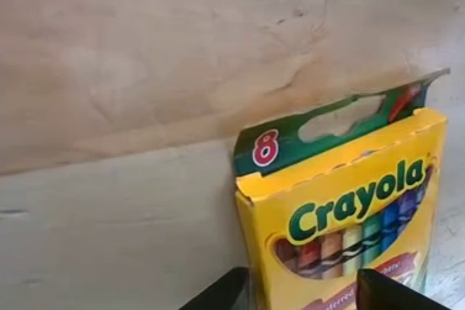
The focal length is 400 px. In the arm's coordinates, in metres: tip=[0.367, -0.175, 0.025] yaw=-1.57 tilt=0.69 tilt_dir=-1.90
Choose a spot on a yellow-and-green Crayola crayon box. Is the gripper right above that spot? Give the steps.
Yellow-and-green Crayola crayon box: at (348, 235)
Where the gripper would land: (301, 281)
Error right in the picture ≈ 0.017 m
Error up in the picture ≈ 0.009 m
Picture right, in the arm's axes = (cos(yaw), sin(yaw)) = (cos(-1.57), sin(-1.57)) = (0.001, -1.000)
Picture up, in the arm's axes = (-sin(yaw), cos(yaw)) = (1.000, 0.001)
Move = error right × picture right + error up × picture up = 0.017 × (0.001, -1.000) + 0.009 × (1.000, 0.001) = (0.009, -0.017) m
Target = tip + move = (0.367, -0.175) + (0.009, -0.017) = (0.376, -0.192) m
Length of the move = √(0.009² + (-0.017)²) = 0.019 m
Lined up (within 0.02 m)? 0.019 < 0.02, so yes
